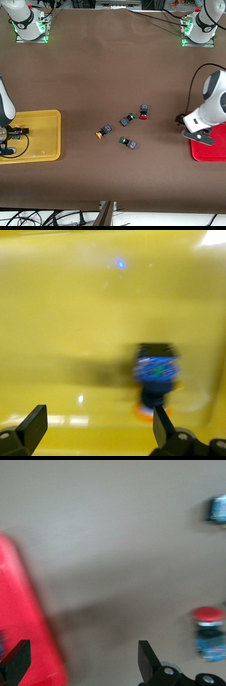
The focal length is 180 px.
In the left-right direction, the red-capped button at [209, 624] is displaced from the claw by 18.2 cm right.
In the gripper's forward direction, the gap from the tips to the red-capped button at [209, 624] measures 11.0 cm.
